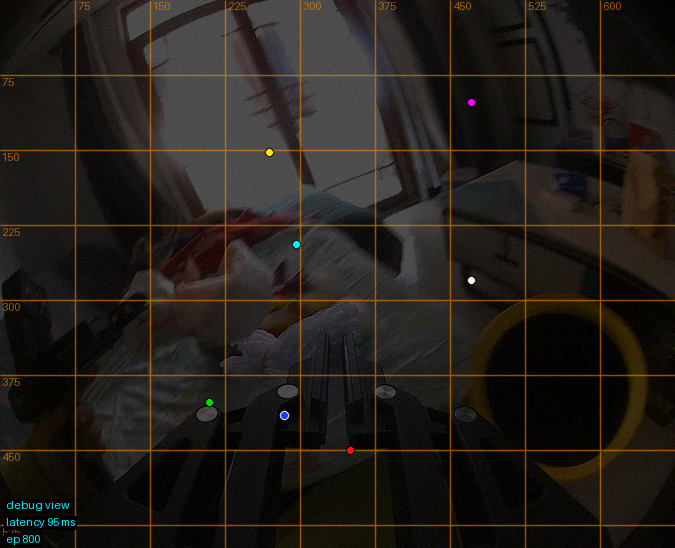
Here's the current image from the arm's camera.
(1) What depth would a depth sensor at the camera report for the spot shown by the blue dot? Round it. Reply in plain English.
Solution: Close to 7cm.
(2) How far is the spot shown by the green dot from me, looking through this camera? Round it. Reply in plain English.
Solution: That's 28cm.
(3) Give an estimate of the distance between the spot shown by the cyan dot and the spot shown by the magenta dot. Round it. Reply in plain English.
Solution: My estimate is 213cm.
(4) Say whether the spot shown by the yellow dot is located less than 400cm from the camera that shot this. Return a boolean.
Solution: True
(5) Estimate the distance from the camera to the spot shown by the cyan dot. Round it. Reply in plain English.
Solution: Depth: 59cm.
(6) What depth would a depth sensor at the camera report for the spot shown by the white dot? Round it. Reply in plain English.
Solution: 105cm from the camera.
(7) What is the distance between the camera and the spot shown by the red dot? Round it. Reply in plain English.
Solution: About 20cm from the camera.
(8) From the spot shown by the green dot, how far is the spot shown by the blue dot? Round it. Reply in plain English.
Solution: Approximately 29cm.
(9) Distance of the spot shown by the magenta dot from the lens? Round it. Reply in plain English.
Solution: I'd say 159cm.
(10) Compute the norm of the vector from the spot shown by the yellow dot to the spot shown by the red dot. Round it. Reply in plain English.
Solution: I get 186cm.
